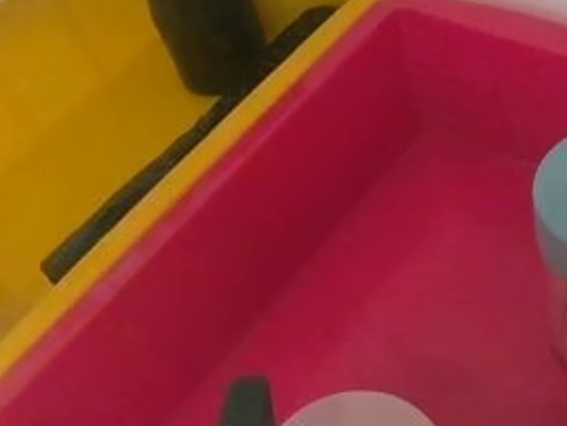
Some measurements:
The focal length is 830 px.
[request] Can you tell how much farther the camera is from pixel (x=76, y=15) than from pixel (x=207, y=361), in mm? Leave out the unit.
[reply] 125
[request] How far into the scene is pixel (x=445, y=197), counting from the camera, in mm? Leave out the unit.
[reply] 350
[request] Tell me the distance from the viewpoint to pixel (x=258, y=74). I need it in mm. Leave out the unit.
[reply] 369
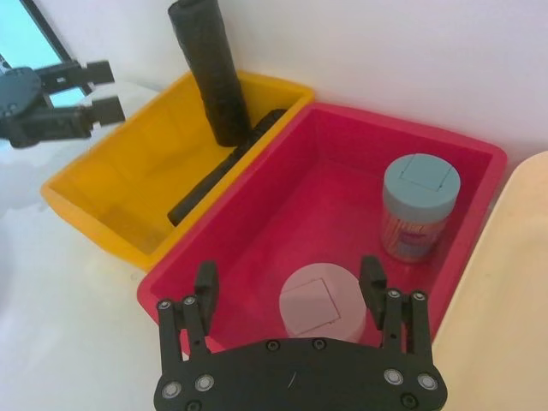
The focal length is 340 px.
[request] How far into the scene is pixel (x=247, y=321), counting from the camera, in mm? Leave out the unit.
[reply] 285
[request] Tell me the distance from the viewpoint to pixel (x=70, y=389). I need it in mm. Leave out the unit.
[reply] 281
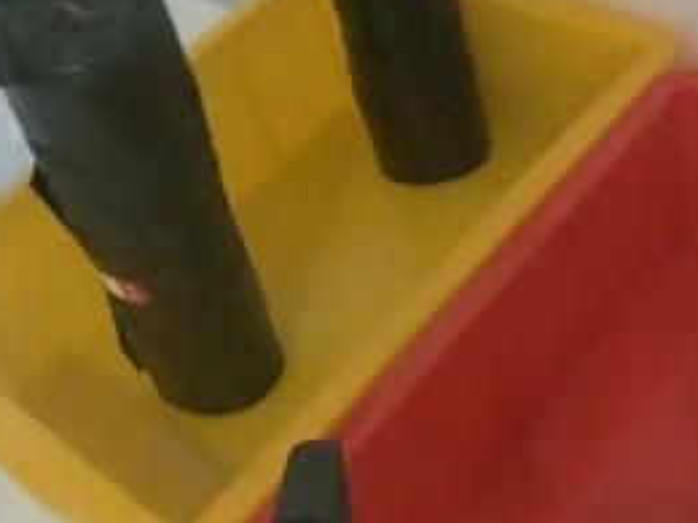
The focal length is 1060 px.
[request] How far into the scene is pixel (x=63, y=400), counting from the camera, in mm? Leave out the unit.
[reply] 420
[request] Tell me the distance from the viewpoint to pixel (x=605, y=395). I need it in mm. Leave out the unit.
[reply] 348
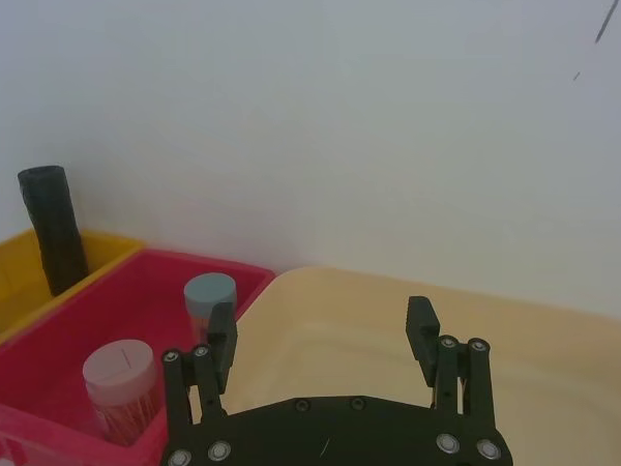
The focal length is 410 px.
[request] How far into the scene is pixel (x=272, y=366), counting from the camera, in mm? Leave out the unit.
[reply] 416
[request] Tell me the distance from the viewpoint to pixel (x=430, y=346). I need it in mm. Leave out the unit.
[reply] 152
